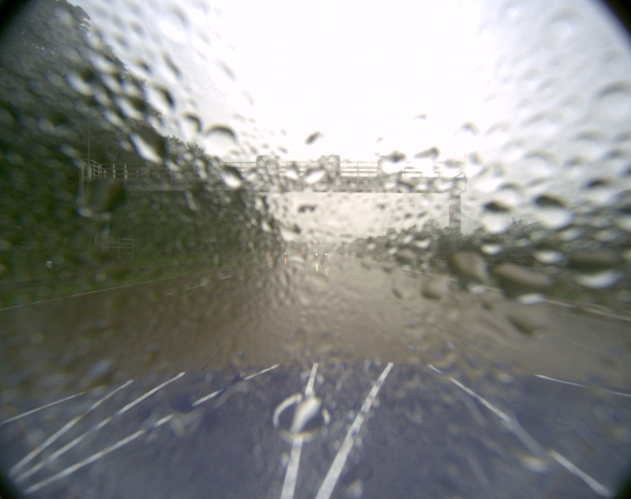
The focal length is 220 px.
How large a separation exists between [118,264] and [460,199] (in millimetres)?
23079

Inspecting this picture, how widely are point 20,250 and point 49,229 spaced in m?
2.49

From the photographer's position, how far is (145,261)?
18061 millimetres

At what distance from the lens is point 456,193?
14219 millimetres

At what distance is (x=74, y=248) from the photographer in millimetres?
13425

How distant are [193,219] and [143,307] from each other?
24891mm

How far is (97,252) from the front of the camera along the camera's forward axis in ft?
47.6

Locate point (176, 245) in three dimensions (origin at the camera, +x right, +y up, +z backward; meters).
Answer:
(-14.19, 0.43, -22.67)

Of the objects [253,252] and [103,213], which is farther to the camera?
[253,252]

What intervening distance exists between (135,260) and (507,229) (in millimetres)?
49964

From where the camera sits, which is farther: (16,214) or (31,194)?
(31,194)

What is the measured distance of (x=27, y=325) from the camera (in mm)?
5420

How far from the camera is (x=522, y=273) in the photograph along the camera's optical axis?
8150 mm

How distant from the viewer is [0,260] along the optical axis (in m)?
10.4

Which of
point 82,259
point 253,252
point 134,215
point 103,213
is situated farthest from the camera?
point 253,252

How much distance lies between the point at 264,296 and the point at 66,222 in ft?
56.1

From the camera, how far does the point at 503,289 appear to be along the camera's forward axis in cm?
829

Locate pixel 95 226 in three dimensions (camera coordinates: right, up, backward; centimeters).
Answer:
(-1614, 167, -1634)

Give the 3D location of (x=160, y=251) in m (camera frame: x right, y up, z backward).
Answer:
(-14.95, -0.17, -21.48)

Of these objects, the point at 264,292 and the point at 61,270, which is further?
the point at 61,270

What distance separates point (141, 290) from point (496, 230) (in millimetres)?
51173

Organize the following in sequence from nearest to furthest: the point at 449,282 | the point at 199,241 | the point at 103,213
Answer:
the point at 449,282, the point at 103,213, the point at 199,241

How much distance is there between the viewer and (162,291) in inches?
376
